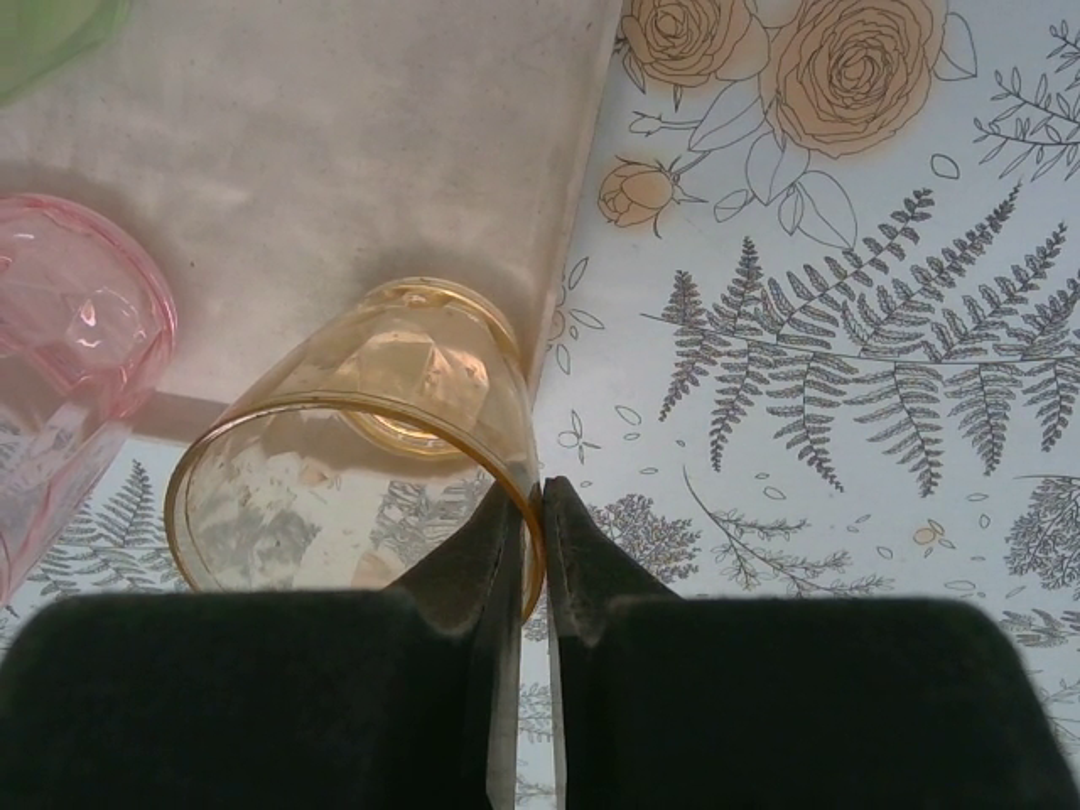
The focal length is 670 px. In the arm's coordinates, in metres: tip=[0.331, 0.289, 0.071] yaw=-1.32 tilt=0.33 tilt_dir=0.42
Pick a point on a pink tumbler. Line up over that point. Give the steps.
Pink tumbler: pixel (88, 316)
Going straight down, the gripper lands at: (549, 366)
Error right in the image ≈ -0.133 m
Error up in the image ≈ 0.017 m
Image right, in the arm's axes = (cos(yaw), sin(yaw)) = (cos(-1.32), sin(-1.32)) = (0.248, -0.969)
Image up, in the arm's axes = (-sin(yaw), cos(yaw)) = (0.969, 0.248)
Move = error right * image right + error up * image up = -0.133 * (0.248, -0.969) + 0.017 * (0.969, 0.248) = (-0.017, 0.133) m
New position = tip + move = (0.331, 0.289) + (-0.017, 0.133) = (0.314, 0.422) m
Length of the move = sqrt((-0.017)^2 + 0.133^2) = 0.134 m
Lined up to begin with (within 0.02 m)? 0.134 >= 0.02, so no
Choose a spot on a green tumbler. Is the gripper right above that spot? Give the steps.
Green tumbler: pixel (43, 32)
Going straight down, the gripper lands at: (549, 366)
Error right in the image ≈ -0.118 m
Error up in the image ≈ 0.088 m
Image right, in the arm's axes = (cos(yaw), sin(yaw)) = (cos(-1.32), sin(-1.32)) = (0.248, -0.969)
Image up, in the arm's axes = (-sin(yaw), cos(yaw)) = (0.969, 0.248)
Move = error right * image right + error up * image up = -0.118 * (0.248, -0.969) + 0.088 * (0.969, 0.248) = (0.056, 0.136) m
New position = tip + move = (0.331, 0.289) + (0.056, 0.136) = (0.387, 0.425) m
Length of the move = sqrt(0.056^2 + 0.136^2) = 0.147 m
Lined up (within 0.02 m)? 0.147 >= 0.02, so no
